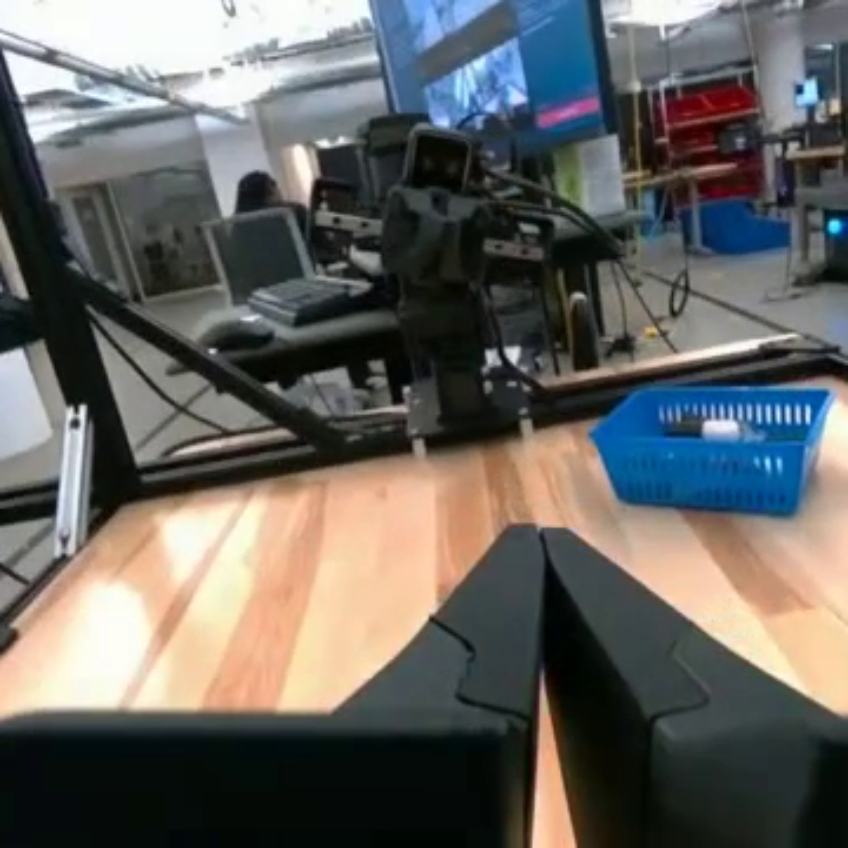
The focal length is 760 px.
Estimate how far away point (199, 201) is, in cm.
483.0
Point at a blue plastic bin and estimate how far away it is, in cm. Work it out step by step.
Pixel: (667, 469)
Edge pixels: (599, 452), (816, 452)
Span in pixels = 816 - 599 = 217 px
Real span ~ 14.2 cm
Depth = focal length * real span / span in pixels = 760 * 14.2 / 217 = 49.7 cm
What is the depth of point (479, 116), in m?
1.22
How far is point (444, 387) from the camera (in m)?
0.75
